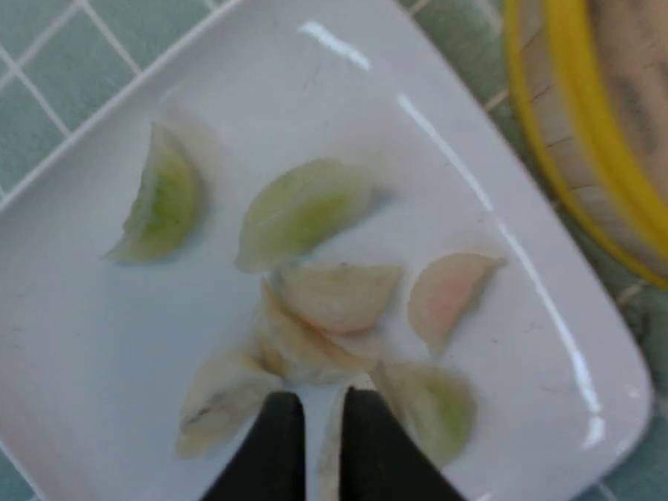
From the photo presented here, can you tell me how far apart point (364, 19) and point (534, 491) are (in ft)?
0.679

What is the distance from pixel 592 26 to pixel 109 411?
10.36 inches

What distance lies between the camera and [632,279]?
28.8 cm

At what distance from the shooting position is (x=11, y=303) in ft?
1.058

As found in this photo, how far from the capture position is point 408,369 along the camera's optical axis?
0.946 ft

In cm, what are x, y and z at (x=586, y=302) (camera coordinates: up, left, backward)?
(-2.1, -10.1, -27.5)

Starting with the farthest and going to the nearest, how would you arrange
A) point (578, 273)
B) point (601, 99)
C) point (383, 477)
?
point (578, 273)
point (601, 99)
point (383, 477)

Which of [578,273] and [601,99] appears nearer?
[601,99]

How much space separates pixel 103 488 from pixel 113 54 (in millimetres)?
209

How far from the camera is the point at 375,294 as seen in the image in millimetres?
286

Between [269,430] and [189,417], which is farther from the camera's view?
[189,417]

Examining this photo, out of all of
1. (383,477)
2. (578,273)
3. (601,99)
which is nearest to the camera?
(383,477)

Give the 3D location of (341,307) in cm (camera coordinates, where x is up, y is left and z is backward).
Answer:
(-2.5, -0.3, -28.7)

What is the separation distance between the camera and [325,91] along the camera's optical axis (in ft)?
0.967

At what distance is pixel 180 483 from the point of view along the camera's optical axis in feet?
1.022

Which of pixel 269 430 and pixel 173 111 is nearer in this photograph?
pixel 269 430

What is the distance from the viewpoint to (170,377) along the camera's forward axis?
12.29 inches

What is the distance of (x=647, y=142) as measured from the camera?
0.813 feet

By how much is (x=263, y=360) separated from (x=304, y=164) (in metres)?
0.086

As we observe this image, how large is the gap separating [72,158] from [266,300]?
0.113 metres

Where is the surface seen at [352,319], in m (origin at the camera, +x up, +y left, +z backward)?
(-0.030, -0.008, -0.288)

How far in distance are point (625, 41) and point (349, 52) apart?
4.13 inches

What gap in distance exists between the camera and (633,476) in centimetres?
29.9
